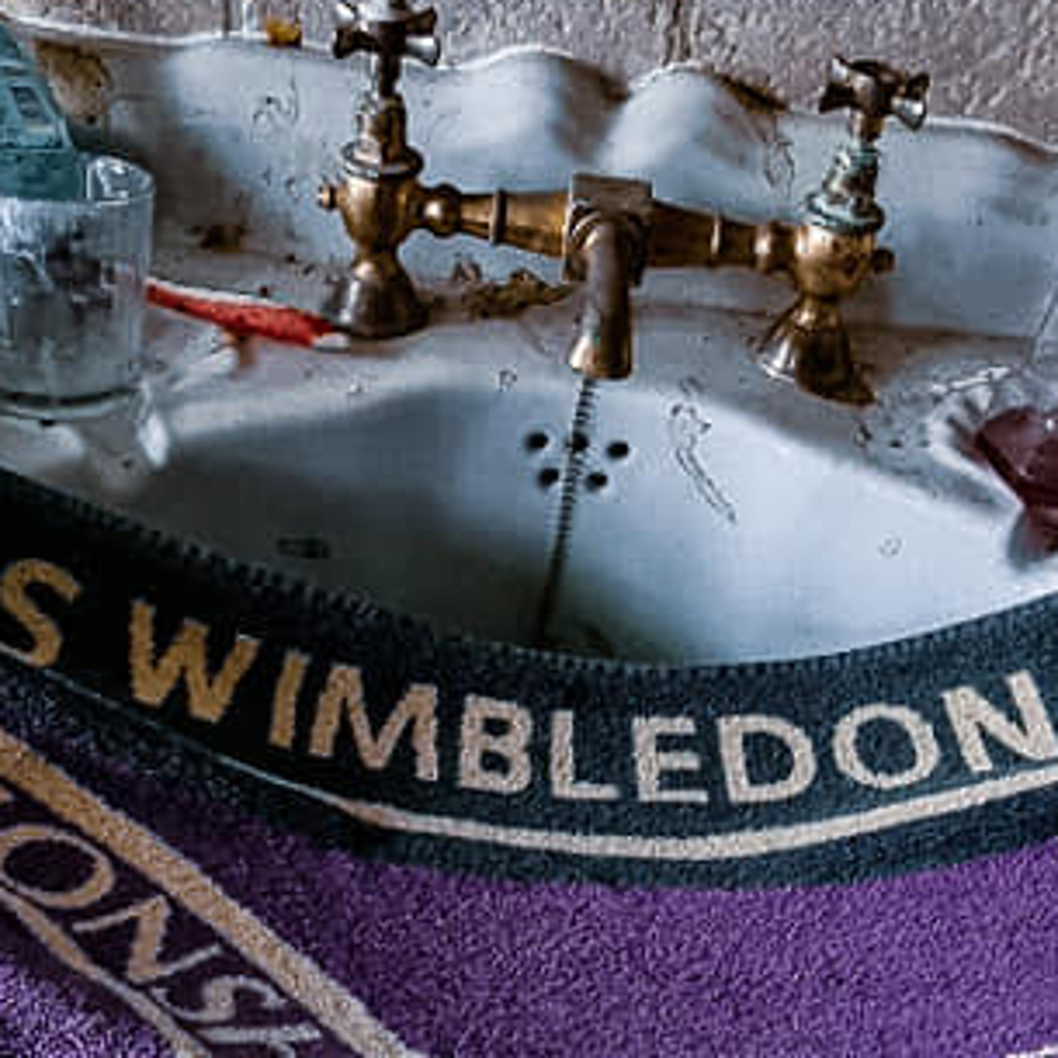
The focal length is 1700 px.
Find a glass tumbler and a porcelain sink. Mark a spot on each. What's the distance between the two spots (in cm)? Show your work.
Glass tumbler: at (53, 282), depth ~ 55.0 cm
Porcelain sink: at (490, 369), depth ~ 59.0 cm
Difference in the image plane ~ 14.3 cm
Depth difference = 59.0 - 55.0 = 4.0 cm
Distance = sqrt(difference in the image plane**2 + depth difference**2) = sqrt(14.3**2 + 4.0**2) = 14.8 cm
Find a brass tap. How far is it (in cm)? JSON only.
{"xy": [584, 216], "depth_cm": 56.4}
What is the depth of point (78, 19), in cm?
63.5
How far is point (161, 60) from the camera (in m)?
0.608
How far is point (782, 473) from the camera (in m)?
0.583
